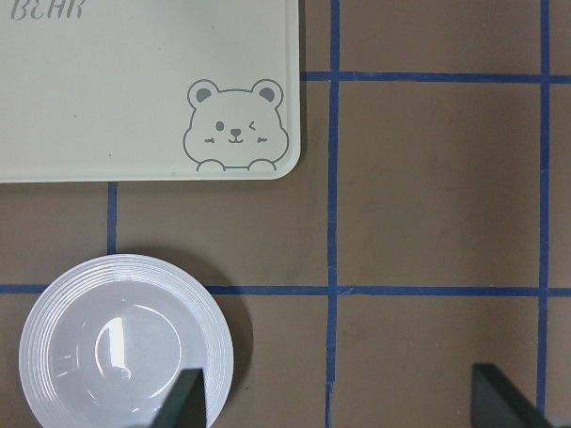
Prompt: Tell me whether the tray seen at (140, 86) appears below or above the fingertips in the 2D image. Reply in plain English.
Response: The tray seen at (140, 86) appears above the fingertips in the 2D image.

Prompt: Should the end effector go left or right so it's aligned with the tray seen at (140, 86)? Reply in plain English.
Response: To center on the tray seen at (140, 86), the arm must translate left.

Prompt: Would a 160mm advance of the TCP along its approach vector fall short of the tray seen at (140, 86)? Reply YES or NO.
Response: YES

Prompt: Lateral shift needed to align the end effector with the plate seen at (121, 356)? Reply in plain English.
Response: The lateral move that lines the hand up with the plate seen at (121, 356) is 213mm to the left.

